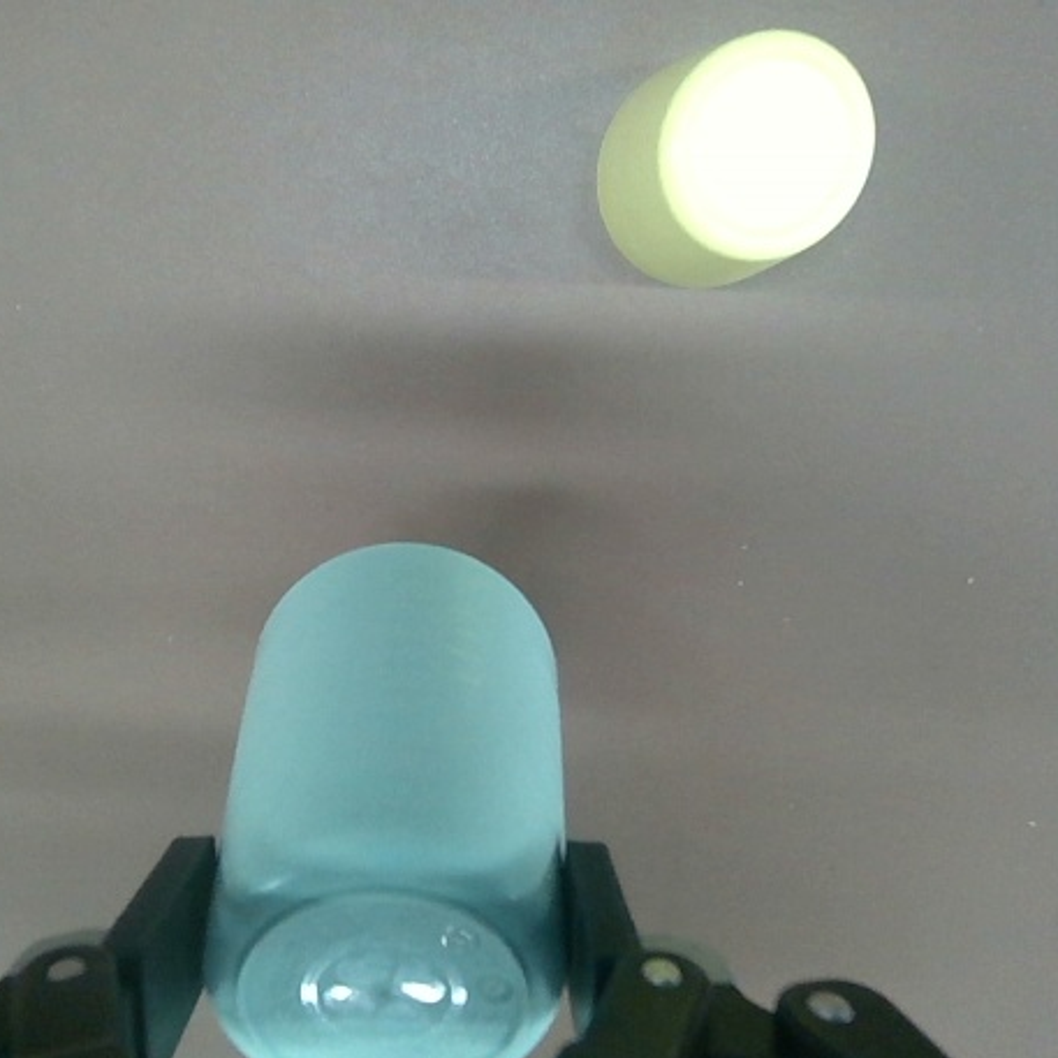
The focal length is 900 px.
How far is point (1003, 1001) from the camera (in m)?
0.412
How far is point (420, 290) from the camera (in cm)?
33.1
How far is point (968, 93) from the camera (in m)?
0.298
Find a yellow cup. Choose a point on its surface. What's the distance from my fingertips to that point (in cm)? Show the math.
Where the fingertips would meet: at (395, 885), depth ≈ 16.4 cm
Yellow cup: at (735, 160), depth ≈ 23.6 cm
Forward = object depth - fingertip depth = 23.6 - 16.4 = 7.2 cm
Right of the fingertips ≈ 8.5 cm
Down from the fingertips ≈ -16.5 cm
Straight-line distance = √(forward² + right² + down²) = √(7.2² + 8.5² + (-16.5)²) = 19.9 cm
